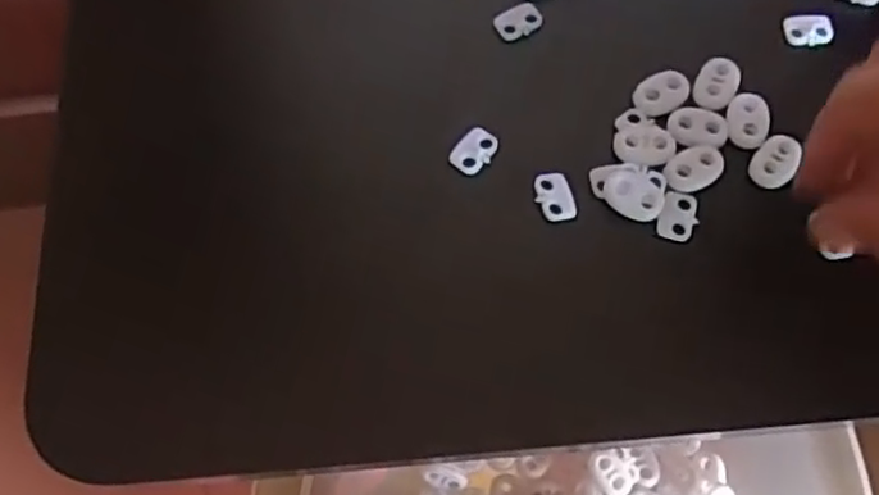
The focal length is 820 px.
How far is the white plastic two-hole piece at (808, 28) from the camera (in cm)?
32.6
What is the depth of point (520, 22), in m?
0.327
